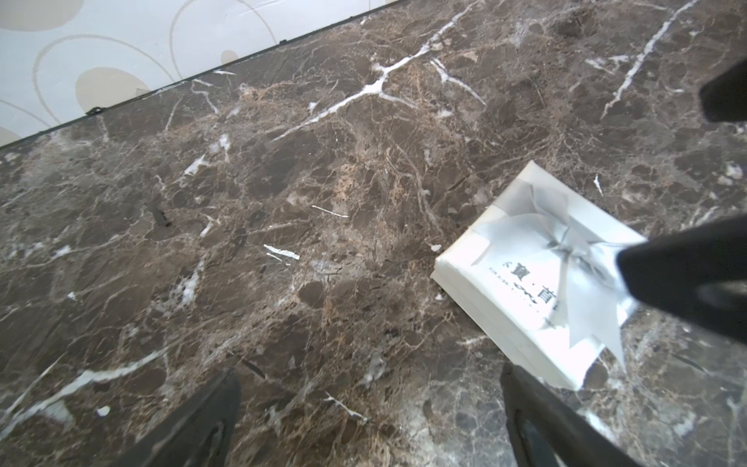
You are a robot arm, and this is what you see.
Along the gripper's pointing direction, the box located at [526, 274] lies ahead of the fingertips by 0.045 m.
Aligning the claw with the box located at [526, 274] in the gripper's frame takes 0.077 m right and 0.011 m up.
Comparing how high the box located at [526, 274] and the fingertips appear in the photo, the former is higher.
